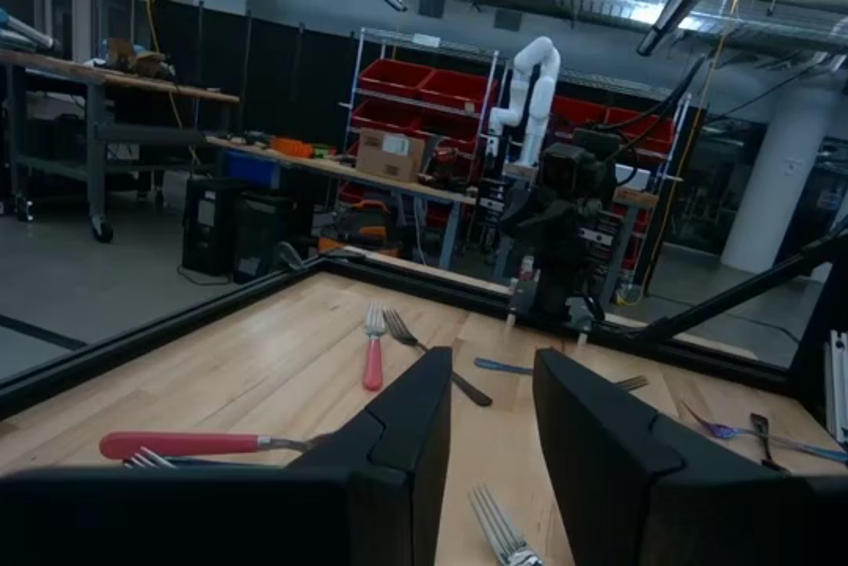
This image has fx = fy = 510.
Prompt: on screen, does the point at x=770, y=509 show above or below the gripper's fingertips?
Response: Below.

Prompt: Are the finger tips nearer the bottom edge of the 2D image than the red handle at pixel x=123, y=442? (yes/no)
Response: No.

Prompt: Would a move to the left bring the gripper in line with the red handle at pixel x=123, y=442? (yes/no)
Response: Yes.

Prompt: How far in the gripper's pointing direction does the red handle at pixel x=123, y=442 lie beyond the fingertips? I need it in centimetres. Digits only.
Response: 17.9

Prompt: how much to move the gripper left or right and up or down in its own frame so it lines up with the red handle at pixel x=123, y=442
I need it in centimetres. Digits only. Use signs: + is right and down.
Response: (-22.9, 15.3)

